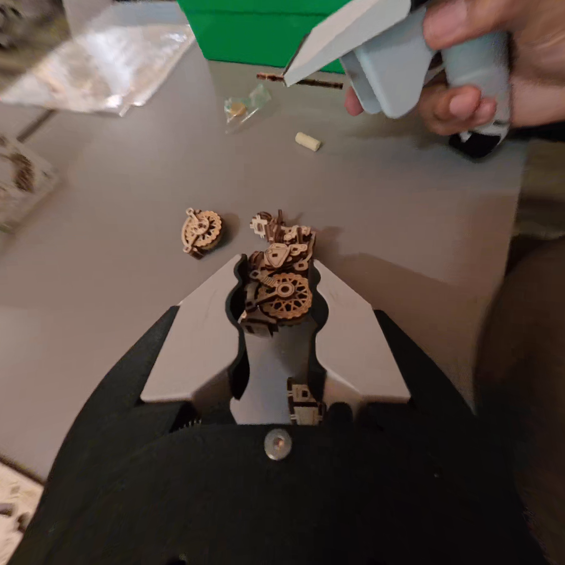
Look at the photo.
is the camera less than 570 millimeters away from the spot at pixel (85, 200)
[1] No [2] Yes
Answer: [2] Yes
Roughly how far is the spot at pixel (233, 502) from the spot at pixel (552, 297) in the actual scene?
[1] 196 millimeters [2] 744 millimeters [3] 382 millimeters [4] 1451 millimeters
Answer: [1] 196 millimeters
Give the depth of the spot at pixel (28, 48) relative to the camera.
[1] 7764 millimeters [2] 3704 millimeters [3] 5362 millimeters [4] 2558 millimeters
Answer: [4] 2558 millimeters
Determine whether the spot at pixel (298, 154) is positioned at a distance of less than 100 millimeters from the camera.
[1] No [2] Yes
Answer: [1] No
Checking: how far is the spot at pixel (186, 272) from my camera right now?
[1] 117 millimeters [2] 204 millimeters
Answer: [2] 204 millimeters
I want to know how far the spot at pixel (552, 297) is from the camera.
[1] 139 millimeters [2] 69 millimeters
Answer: [1] 139 millimeters
